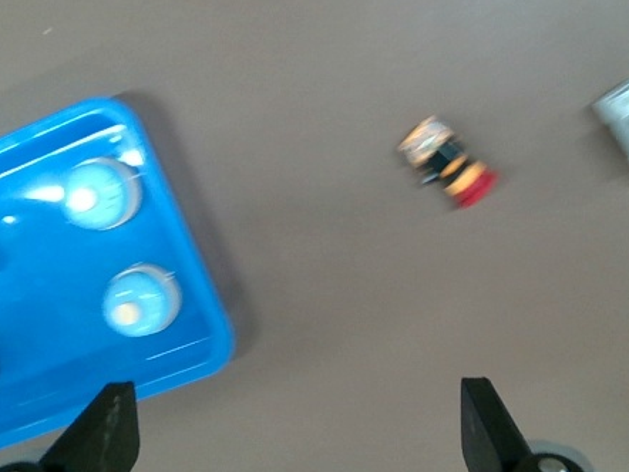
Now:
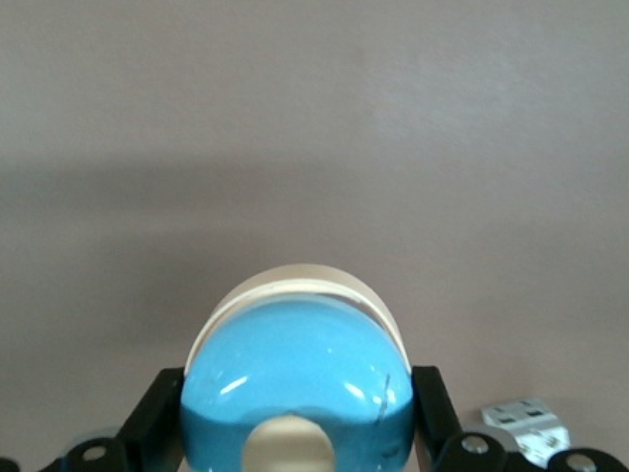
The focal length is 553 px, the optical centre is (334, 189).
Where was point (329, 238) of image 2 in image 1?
[435, 21]
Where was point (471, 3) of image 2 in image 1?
out of view
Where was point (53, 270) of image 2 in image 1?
[264, 122]
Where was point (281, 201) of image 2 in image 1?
[392, 10]
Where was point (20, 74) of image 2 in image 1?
[194, 3]
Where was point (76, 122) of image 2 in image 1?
[239, 18]
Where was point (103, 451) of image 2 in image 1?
on the gripper
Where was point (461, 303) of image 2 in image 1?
[549, 28]
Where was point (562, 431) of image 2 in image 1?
out of view
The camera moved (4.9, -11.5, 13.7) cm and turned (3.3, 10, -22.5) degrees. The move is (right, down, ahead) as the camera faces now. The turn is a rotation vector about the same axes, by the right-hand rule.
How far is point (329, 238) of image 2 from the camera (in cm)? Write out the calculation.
Match in image 1: (435, 21)
Lens distortion: small
Without the rotation = (435, 21) rotated by (-3.3, -10, 22.5) degrees = (387, 89)
Disparity in y = 89 - 238 = -149 px
Pixels from centre = 89 - 189 = -100 px
Depth = (focal length * move down - pixels from centre * move ahead) / disparity = (553 * (-11.5) - (-100) * 13.7) / (-149) = (-6359.5 - (-1370)) / (-149) = -4989.5 / (-149) = 33.5 cm
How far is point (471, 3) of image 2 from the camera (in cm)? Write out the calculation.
Match in image 1: out of view, so can't triangulate
Depth ~ 32.4 cm
